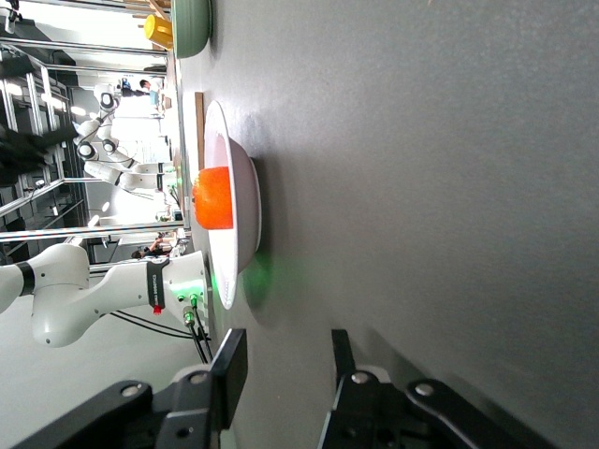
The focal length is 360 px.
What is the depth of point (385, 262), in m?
0.155
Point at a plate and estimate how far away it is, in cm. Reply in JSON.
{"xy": [245, 200], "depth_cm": 31.2}
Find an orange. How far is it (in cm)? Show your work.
Position in the image: (213, 198)
Endpoints: (209, 169), (215, 229)
Size in pixels = √((215 − 209)² + (229 − 169)²) = 60 px
Physical size ≈ 6.0 cm
Depth = focal length × physical size / size in pixels = 360 × 6.0 / 60 = 36.0 cm
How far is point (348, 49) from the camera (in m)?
0.172
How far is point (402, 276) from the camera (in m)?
0.144
